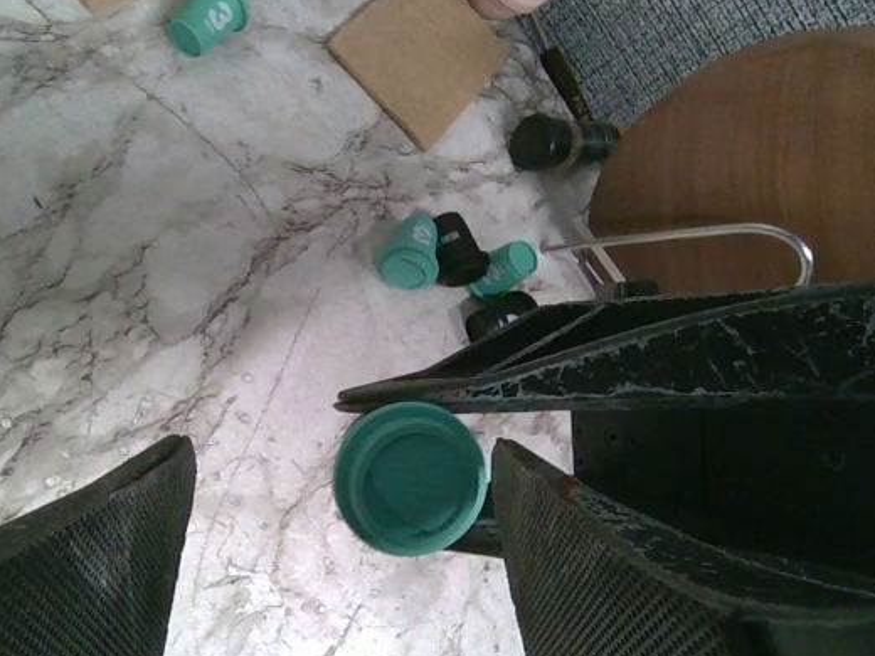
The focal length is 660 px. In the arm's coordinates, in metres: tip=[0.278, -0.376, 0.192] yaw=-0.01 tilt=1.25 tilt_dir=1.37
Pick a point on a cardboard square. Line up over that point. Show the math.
Cardboard square: at (418, 49)
Going straight down, the gripper lands at: (129, 521)
Error right in the picture ≈ 0.166 m
Error up in the picture ≈ 0.345 m
Picture right, in the arm's axes = (cos(yaw), sin(yaw)) = (cos(-0.01), sin(-0.01)) = (1.000, -0.010)
Picture up, in the arm's axes = (-sin(yaw), cos(yaw)) = (0.010, 1.000)
Move = error right × picture right + error up × picture up = 0.166 × (1.000, -0.010) + 0.345 × (0.010, 1.000) = (0.169, 0.343) m
Goal = tip + move = (0.278, -0.376) + (0.169, 0.343) = (0.447, -0.033) m
Distance to move = √(0.169² + 0.343²) = 0.382 m
Lined up before the move (within 0.02 m)? 0.382 ≥ 0.02, so no
